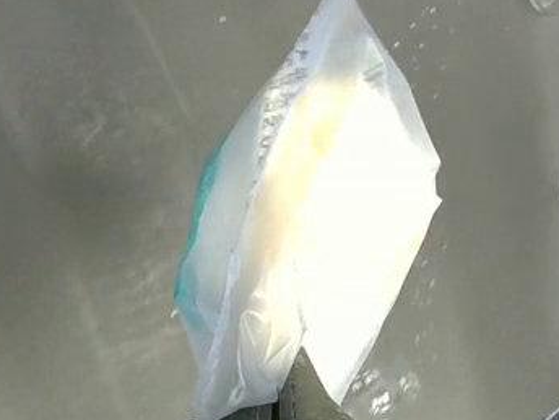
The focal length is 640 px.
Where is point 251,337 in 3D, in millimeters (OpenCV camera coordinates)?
(-5, 22, 110)

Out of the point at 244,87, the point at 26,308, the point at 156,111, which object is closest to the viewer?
the point at 26,308

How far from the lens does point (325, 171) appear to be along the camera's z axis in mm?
125

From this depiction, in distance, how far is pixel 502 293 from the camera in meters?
0.396

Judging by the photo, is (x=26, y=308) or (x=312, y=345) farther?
(x=26, y=308)

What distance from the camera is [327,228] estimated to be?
126 millimetres

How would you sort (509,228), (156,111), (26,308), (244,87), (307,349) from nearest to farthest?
1. (307,349)
2. (26,308)
3. (156,111)
4. (244,87)
5. (509,228)

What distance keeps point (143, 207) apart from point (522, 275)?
0.266 m

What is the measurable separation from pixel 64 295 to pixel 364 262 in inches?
5.54

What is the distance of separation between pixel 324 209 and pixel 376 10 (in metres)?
0.222

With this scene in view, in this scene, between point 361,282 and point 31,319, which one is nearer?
point 361,282

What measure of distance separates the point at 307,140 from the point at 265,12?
17.6cm

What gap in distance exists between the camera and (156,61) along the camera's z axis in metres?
0.254

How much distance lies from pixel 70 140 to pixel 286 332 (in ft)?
0.492

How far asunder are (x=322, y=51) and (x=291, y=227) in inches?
1.40

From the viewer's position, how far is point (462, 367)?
376 mm

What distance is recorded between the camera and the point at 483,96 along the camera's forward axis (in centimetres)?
37.5

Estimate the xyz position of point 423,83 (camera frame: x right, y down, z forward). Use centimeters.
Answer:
(7.6, -6.5, 34.4)

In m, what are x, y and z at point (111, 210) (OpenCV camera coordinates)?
(-0.064, 0.001, 0.244)

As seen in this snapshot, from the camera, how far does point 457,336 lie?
37.2cm

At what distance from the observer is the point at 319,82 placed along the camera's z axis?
0.126 meters

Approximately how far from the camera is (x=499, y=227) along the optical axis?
39.0cm
